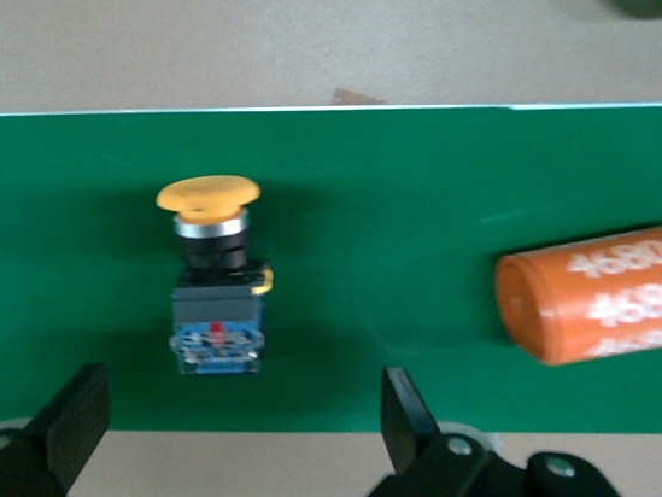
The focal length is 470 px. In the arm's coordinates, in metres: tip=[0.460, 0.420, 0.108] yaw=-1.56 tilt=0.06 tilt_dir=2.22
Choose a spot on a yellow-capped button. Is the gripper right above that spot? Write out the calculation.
Yellow-capped button: pixel (214, 280)
Going straight down, the gripper lands at: (252, 357)
Error right in the image ≈ -0.015 m
Error up in the image ≈ 0.030 m
Image right, in the arm's axes = (cos(yaw), sin(yaw)) = (cos(-1.56), sin(-1.56)) = (0.011, -1.000)
Image up, in the arm's axes = (-sin(yaw), cos(yaw)) = (1.000, 0.011)
Move = error right × image right + error up × image up = -0.015 × (0.011, -1.000) + 0.030 × (1.000, 0.011) = (0.030, 0.015) m
New position = tip + move = (0.460, 0.420) + (0.030, 0.015) = (0.490, 0.435) m
Distance to move = √(0.030² + 0.015²) = 0.034 m
Lined up (within 0.02 m)? 0.034 ≥ 0.02, so no
